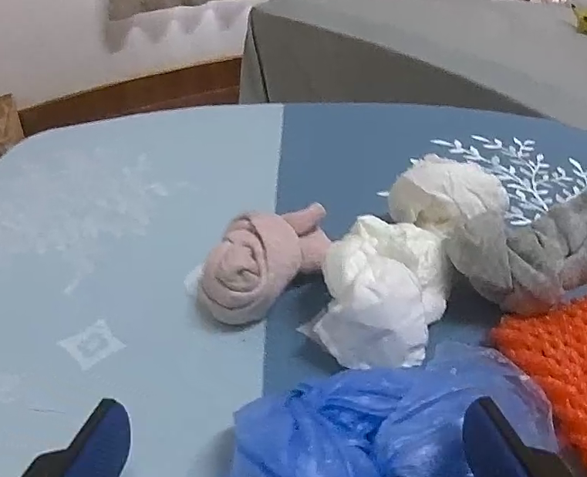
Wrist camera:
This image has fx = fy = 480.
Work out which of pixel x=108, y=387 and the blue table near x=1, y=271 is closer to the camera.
pixel x=108, y=387
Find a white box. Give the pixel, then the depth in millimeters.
Can't see any white box.
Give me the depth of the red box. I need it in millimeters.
Not in the image.
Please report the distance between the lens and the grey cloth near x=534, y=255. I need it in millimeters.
176
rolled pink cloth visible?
Yes.
